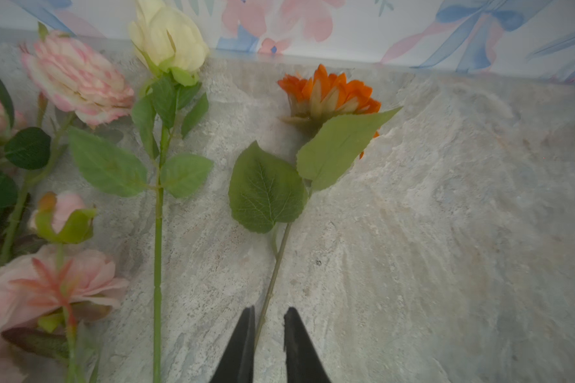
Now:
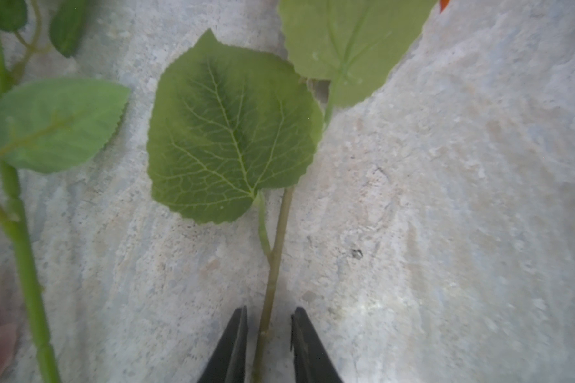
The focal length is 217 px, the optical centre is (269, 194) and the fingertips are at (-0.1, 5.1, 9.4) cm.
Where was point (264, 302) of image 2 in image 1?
[270, 282]
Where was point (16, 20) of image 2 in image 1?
[171, 123]
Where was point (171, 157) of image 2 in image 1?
[240, 200]
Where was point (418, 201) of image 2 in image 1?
[348, 240]
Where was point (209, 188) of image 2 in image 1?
[256, 217]
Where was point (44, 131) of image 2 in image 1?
[178, 178]
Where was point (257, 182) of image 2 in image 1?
[275, 218]
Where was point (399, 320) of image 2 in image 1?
[337, 299]
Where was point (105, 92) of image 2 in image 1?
[202, 162]
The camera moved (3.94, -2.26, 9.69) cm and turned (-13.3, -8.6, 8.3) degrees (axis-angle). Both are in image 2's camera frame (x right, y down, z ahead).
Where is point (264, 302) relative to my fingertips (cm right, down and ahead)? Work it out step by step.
Same point in image 1: (270, 282)
Lens distortion: small
Corrected for the turn = (270, 282) rotated by (13.3, 8.6, -8.3) degrees = (310, 225)
Disparity in y = 225 − 302 = -77 px
Pixels from centre = 225 − 194 = 31 px
Depth = (focal length × move down − pixels from centre × move ahead) / disparity = (217 × (-2.26) − 31 × 9.69) / (-77) = (-490.42 − 300.39) / (-77) = -790.81 / (-77) = 10.3 cm
Right of the camera ≈ -0.2 cm
Down from the camera ≈ 4.8 cm
Offset = (right, down, depth) − fingertips = (-0.2, 4.8, 10.3) − (-0.1, 5.1, 9.4) = (-0.1, -0.3, 0.9) cm
Between the fingers? maybe
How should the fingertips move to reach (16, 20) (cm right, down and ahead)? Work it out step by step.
Same point in image 1: (171, 123)
Lens distortion: small
Corrected for the turn = (171, 123) rotated by (13.3, 8.6, -8.3) degrees = (187, 82)
Disparity in x = 187 − 16 = 171 px
Pixels from centre = 187 − 269 = -82 px
Depth = (focal length × move right − pixels from centre × move ahead) / disparity = (217 × 3.94 − (-82) × 9.69) / 171 = (854.98 − (-794.58)) / 171 = 1649.56 / 171 = 9.6 cm
Right of the camera ≈ -11.2 cm
Down from the camera ≈ -7.3 cm
Offset = (right, down, depth) − fingertips = (-11.2, -7.3, 9.6) − (-0.1, 5.1, 9.4) = (-11.1, -12.4, 0.2) cm
Between the fingers? no
